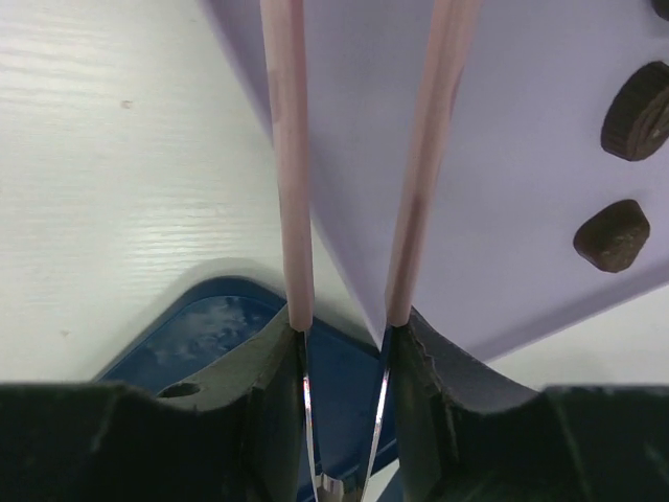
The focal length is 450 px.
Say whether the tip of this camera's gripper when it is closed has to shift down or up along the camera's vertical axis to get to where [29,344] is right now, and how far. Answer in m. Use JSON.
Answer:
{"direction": "down", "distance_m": 0.020}

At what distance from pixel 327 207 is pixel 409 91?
0.050 m

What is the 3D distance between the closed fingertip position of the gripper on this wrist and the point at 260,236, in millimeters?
48

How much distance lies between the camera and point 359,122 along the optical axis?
152 mm

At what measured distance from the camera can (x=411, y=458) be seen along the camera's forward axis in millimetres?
91

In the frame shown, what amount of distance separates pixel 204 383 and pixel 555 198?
0.172 meters

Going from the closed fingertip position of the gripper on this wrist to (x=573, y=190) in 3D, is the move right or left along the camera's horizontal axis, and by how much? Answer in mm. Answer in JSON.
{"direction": "right", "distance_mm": 100}

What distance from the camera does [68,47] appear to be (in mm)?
123

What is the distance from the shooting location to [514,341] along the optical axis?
242 millimetres

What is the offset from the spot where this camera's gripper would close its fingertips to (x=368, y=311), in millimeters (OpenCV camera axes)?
(11, 10, 52)

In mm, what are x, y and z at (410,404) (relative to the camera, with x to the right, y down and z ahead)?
(16, 32, 92)

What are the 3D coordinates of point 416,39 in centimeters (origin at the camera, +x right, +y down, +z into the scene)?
(2.6, -6.6, 13.9)

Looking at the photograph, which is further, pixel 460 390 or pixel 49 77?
pixel 49 77

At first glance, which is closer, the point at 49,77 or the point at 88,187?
the point at 49,77

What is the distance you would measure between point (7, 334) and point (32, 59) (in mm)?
109

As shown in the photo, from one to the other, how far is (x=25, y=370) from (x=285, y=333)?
0.147 metres

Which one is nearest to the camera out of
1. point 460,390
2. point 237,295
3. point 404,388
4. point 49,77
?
point 460,390

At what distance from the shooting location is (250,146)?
0.497ft

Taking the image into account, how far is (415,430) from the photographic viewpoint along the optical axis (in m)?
0.084

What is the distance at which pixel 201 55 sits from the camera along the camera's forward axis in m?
0.131

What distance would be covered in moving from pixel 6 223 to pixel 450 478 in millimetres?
156

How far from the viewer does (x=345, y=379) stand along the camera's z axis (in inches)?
9.26

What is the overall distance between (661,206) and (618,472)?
231 mm

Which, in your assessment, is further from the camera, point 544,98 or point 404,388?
point 544,98

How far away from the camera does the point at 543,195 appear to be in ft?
0.625

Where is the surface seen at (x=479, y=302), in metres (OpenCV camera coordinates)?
(0.073, 0.026, 0.226)

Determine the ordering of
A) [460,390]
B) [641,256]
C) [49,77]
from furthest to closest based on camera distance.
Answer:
[641,256] > [49,77] > [460,390]
